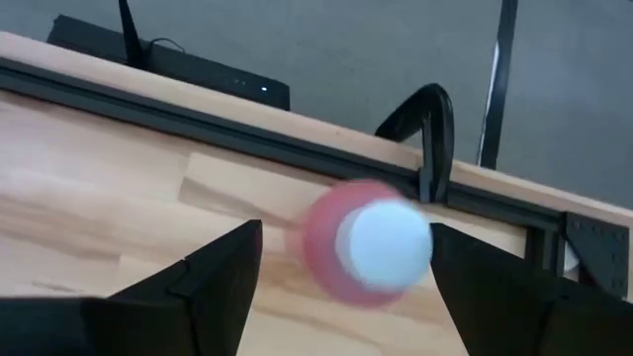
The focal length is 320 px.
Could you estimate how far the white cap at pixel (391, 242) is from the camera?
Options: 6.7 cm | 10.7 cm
10.7 cm
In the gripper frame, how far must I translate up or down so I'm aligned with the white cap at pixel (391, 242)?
Down by 0.2 cm.
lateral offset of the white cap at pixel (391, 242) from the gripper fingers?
Right by 1.4 cm.
